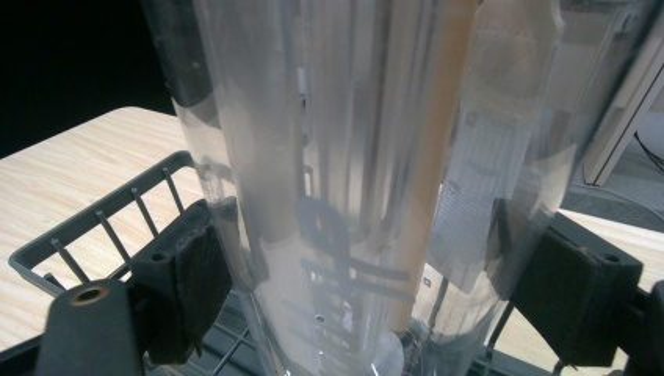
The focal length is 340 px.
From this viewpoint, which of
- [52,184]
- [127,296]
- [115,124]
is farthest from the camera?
[115,124]

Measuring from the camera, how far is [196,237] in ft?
0.24

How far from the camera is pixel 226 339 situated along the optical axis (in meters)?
0.18

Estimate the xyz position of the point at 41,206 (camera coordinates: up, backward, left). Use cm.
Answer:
(-1.6, -31.7, 27.2)

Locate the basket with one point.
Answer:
[86,235]

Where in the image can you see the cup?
[353, 196]

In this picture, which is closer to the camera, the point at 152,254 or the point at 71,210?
the point at 152,254

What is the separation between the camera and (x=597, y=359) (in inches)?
2.70

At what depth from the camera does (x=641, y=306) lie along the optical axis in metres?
0.06

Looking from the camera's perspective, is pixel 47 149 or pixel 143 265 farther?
pixel 47 149

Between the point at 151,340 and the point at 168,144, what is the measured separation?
0.38m

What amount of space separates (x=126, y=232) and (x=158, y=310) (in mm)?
264

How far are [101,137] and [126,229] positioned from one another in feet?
0.64

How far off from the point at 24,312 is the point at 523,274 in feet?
0.99

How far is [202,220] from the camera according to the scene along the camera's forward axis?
3.10 inches

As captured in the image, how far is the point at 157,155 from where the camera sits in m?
0.38

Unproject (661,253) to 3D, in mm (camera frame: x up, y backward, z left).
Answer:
(-50, -264, -258)

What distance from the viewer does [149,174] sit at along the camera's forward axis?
17.9cm

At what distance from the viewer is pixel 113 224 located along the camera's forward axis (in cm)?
29.5
